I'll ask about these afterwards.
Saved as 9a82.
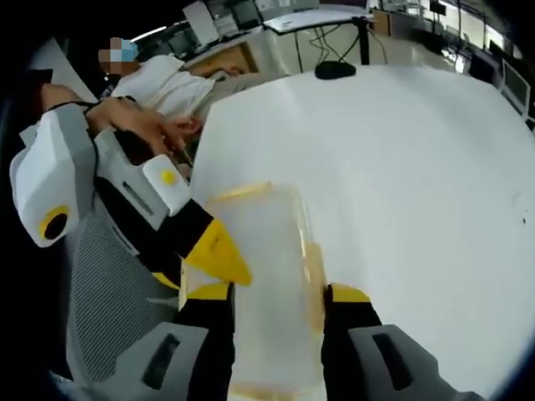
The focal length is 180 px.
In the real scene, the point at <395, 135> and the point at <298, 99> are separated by 19.9 centimeters, point to point.
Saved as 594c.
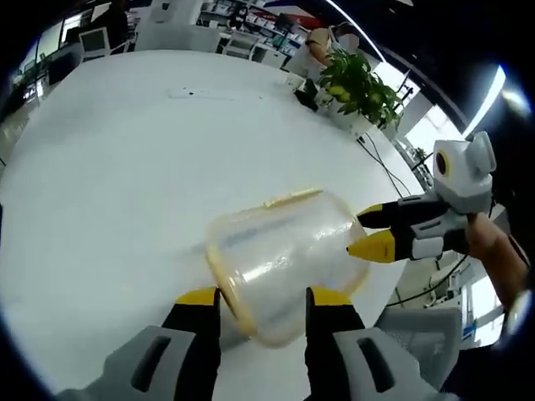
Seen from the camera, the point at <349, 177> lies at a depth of 42.8 centimeters.
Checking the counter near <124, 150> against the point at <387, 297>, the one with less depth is the counter near <124, 150>.
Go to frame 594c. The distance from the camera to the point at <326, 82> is 59.7 centimeters.
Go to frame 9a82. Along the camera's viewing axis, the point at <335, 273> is 16.8 centimeters out.
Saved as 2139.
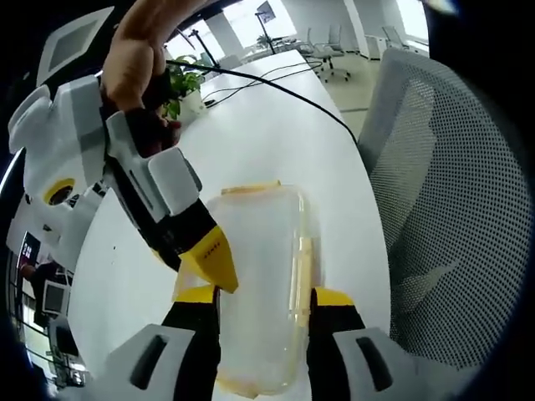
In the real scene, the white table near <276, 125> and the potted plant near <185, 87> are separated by 49.0 centimeters, point to point.
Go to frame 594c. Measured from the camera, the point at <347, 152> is 53.2 centimeters away.
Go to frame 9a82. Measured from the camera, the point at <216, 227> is 10.5 centimeters away.
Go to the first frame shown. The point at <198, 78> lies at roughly 69.9 centimeters from the camera.
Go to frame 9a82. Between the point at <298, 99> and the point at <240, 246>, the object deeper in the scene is the point at <298, 99>.
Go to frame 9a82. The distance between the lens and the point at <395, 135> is 21.8 centimeters.
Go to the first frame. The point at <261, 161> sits 27.3 centimeters from the camera.
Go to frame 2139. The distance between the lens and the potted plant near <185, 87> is 54.6 centimeters.
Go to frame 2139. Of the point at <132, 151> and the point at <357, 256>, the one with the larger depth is the point at <357, 256>.
